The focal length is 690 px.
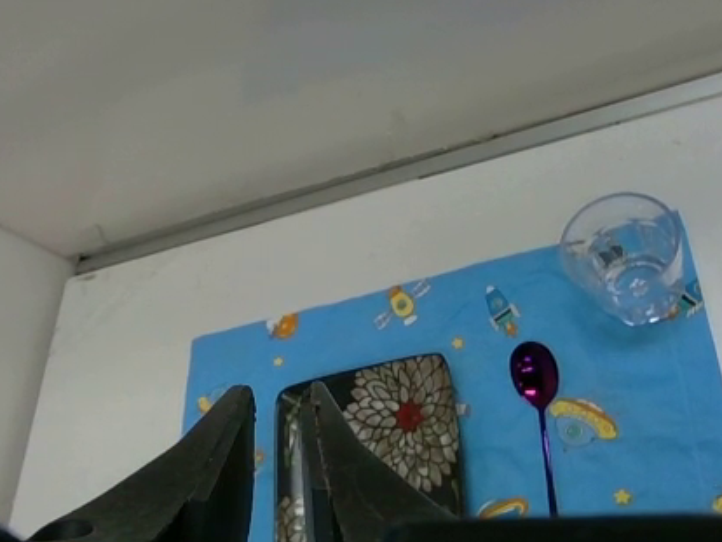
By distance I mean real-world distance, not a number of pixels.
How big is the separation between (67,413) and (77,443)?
0.188 feet

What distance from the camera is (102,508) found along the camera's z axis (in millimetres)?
78

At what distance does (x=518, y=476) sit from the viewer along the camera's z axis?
57.0 centimetres

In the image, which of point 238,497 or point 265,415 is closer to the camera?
point 238,497

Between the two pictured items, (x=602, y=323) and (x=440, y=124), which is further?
(x=440, y=124)

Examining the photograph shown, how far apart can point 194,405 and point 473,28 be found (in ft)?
1.645

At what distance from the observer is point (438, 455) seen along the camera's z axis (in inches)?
23.70

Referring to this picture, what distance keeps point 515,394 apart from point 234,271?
0.398 m

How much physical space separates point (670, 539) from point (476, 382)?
0.604 metres

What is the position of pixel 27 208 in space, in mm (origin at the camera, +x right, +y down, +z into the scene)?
(-469, -89, 934)

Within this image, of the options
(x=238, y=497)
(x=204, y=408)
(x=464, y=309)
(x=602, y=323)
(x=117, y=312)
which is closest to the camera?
(x=238, y=497)

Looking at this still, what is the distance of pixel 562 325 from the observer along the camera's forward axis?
60.7 cm

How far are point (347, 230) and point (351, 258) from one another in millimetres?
38

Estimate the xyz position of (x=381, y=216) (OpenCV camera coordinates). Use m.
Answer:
(0.021, -0.059, 0.767)

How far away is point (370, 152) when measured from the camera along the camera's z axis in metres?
0.789

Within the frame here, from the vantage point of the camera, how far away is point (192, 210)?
3.009 ft

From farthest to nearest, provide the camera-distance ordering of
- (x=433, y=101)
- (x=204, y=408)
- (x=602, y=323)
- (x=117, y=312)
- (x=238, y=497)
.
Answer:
1. (x=117, y=312)
2. (x=204, y=408)
3. (x=433, y=101)
4. (x=602, y=323)
5. (x=238, y=497)

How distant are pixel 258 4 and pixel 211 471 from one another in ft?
1.917

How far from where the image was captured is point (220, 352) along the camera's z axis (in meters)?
0.805

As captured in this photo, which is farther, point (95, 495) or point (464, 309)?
point (95, 495)

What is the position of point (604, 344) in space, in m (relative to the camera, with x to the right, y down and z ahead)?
(0.199, 0.061, 0.582)

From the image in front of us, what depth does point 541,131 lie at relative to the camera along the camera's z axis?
0.713 m

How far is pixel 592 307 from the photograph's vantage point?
0.602 metres
